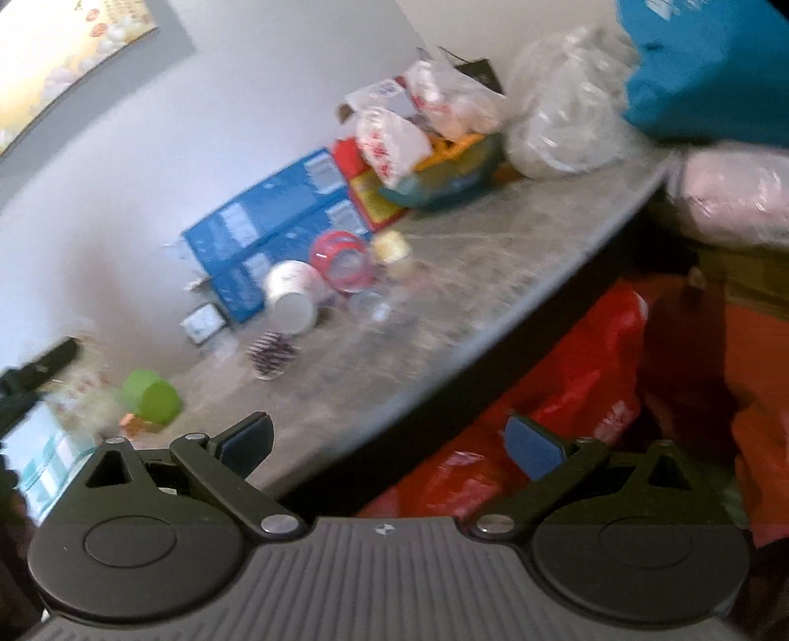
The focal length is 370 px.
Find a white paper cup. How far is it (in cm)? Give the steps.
Location: (294, 283)
Opposite edges: (266, 300), (326, 294)
Span in the image = √((326 - 266)² + (300 - 294)²) = 60 px
Actual span ≈ 6.9 cm
Distance = focal length × actual span / span in the image = 370 × 6.9 / 60 = 42.5 cm
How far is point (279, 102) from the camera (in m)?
0.786
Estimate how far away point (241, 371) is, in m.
0.403
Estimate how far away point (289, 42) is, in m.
0.747
